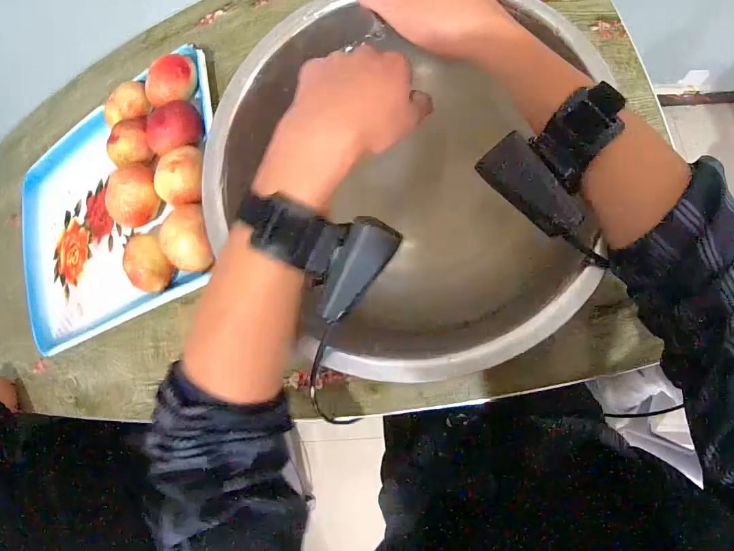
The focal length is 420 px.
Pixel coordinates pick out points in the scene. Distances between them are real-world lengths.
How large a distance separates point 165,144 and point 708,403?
22.27 inches

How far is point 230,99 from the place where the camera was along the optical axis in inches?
13.46

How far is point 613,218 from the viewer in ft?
0.711

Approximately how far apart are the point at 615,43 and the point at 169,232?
52.9 centimetres

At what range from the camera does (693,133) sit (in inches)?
36.62

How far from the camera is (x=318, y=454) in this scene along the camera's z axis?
1.192 meters

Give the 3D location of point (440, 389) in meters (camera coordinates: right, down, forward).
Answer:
(0.067, 0.106, 0.376)

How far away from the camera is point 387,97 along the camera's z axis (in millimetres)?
266

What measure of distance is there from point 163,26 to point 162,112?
0.226m

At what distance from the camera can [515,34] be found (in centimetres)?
22.8

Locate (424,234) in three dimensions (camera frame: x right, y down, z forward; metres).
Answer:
(0.051, -0.036, 0.367)

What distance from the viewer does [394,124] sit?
268 mm

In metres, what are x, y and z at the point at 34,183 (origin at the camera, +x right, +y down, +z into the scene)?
(-0.562, -0.147, 0.528)

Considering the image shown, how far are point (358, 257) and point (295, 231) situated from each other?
4.2 cm

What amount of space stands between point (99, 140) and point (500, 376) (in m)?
0.633

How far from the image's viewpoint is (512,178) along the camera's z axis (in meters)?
0.242

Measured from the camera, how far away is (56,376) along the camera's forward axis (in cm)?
52.1
